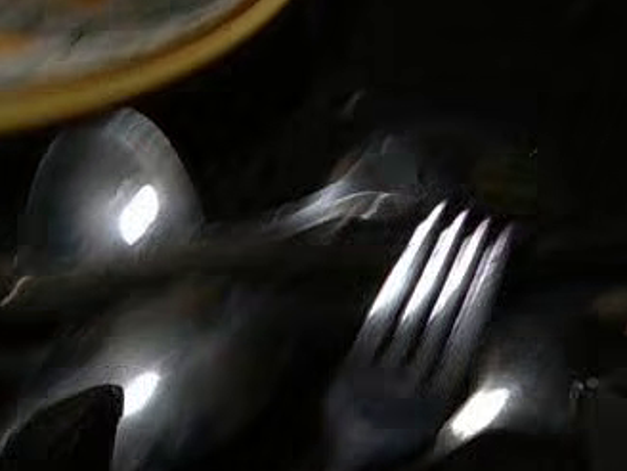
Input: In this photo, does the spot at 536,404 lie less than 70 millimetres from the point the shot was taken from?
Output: No.
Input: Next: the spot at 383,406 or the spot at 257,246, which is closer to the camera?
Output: The spot at 383,406.
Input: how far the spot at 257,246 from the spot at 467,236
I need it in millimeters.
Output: 48 millimetres.
